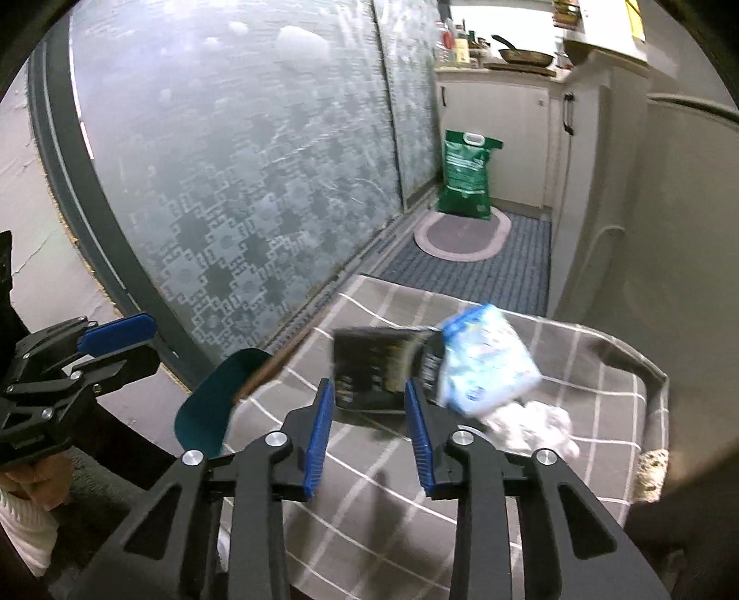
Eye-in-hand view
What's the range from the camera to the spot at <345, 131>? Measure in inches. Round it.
The depth is 27 in.
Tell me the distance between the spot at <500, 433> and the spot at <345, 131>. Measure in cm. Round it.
80 cm
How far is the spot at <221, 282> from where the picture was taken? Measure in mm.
Around 518 mm.
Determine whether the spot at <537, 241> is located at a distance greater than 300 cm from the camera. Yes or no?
No
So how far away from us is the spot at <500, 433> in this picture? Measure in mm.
Roughly 143 mm.
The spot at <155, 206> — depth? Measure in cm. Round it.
Its depth is about 35 cm.
